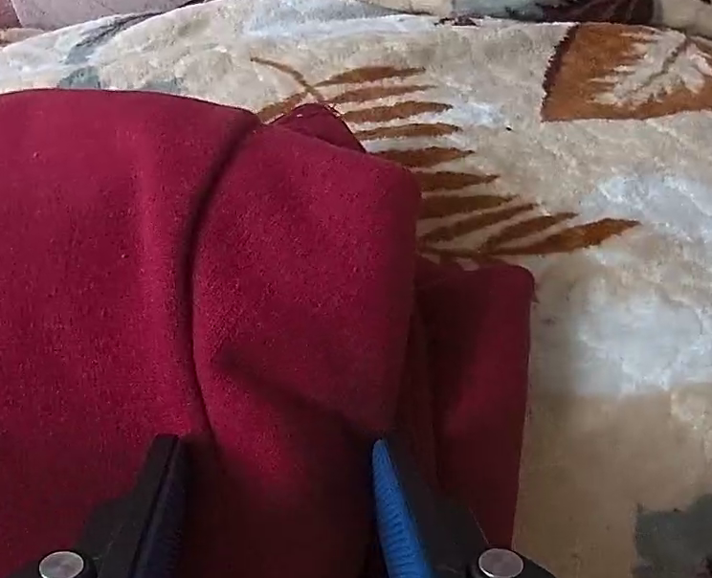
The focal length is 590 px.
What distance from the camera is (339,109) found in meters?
0.256

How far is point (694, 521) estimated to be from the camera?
139 millimetres

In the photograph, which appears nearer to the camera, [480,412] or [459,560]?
[459,560]

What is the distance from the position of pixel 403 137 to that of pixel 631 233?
0.099 m

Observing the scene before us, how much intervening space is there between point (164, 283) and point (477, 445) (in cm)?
8.1

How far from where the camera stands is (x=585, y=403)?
16.3 cm

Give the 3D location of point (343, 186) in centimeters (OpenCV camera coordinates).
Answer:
(-0.3, -2.5, 14.4)

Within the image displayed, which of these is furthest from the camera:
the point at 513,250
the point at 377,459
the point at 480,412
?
the point at 513,250

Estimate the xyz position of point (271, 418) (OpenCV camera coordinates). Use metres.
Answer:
(-0.016, 0.025, 0.113)

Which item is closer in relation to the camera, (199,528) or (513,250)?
(199,528)

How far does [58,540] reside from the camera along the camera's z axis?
9.7 cm

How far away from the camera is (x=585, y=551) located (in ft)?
0.451

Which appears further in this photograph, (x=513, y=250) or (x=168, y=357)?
(x=513, y=250)

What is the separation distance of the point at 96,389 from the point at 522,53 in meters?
0.264

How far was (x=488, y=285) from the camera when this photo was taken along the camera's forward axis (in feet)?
0.520

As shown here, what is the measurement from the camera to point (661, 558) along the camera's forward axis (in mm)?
134

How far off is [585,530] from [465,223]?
0.112 meters

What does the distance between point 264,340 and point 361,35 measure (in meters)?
0.228

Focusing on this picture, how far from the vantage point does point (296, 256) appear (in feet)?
0.439

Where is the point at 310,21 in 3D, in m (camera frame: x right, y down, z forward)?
(-0.022, -0.151, 0.310)

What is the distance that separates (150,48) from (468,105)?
18.4 cm

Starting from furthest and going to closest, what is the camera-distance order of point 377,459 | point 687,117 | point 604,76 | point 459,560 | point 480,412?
point 604,76, point 687,117, point 480,412, point 377,459, point 459,560

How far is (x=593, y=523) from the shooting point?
0.142m
